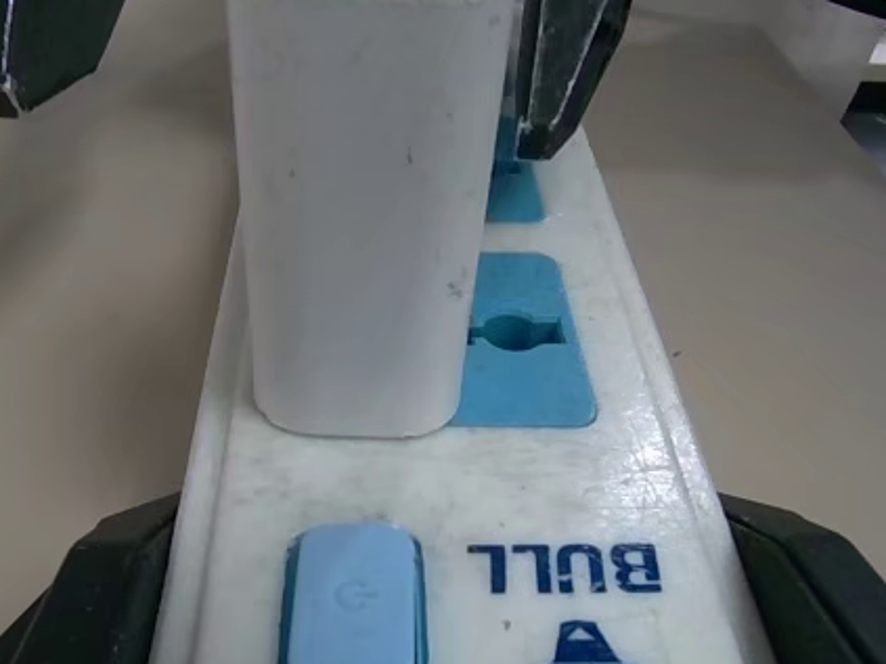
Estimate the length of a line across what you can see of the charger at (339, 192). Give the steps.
Real size ~ 2.3 cm
Edge pixels: (239, 192), (486, 192)
Size in pixels = 486 - 239 = 247 px
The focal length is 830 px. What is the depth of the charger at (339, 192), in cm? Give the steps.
Distance = focal length * real size / size in pixels = 830 * 2.3 / 247 = 7.7 cm
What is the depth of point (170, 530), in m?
0.087
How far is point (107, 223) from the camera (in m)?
0.168
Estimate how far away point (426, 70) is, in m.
0.064
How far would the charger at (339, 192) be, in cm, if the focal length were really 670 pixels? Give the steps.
Distance = focal length * real size / size in pixels = 670 * 2.3 / 247 = 6.2 cm
